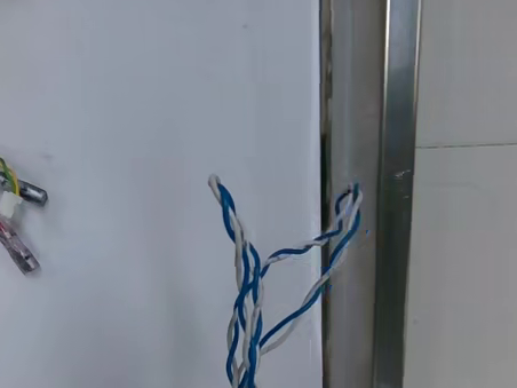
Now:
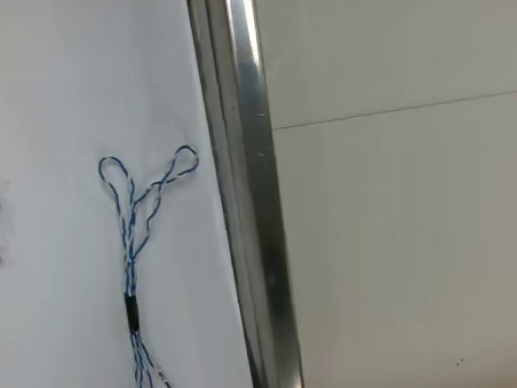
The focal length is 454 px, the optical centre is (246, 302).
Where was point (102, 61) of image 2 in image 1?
[203, 35]
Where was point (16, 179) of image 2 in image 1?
[73, 169]
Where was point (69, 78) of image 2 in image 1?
[158, 51]
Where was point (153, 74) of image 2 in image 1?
[263, 61]
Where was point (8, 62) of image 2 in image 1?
[85, 21]
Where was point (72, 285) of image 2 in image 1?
[123, 309]
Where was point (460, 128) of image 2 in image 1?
out of view
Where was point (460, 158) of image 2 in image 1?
out of view
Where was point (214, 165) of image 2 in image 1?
[319, 182]
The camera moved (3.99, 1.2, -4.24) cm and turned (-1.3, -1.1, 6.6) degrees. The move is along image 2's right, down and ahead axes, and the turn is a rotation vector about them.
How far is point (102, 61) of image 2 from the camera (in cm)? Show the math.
Match in image 1: (203, 35)
Lens distortion: small
With the camera's turn undone = (203, 35) rotated by (1.3, 1.1, -6.6) degrees = (180, 28)
Disparity in x = 180 - 102 = 78 px
Pixels from centre = 180 - 246 = -66 px
Depth = (focal length * move right - pixels from centre * move ahead) / disparity = (454 * 3.99 - (-66) * (-4.24)) / 78 = (1811.46 - 279.84) / 78 = 1531.62 / 78 = 19.6 cm
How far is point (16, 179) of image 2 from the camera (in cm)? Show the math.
Match in image 1: (73, 169)
Lens distortion: small
With the camera's turn undone = (73, 169) rotated by (1.3, 1.1, -6.6) degrees = (67, 179)
Disparity in x = 67 - 16 = 51 px
Pixels from centre = 67 - 246 = -179 px
Depth = (focal length * move right - pixels from centre * move ahead) / disparity = (454 * 3.99 - (-179) * (-4.24)) / 51 = (1811.46 - 758.96) / 51 = 1052.5 / 51 = 20.6 cm
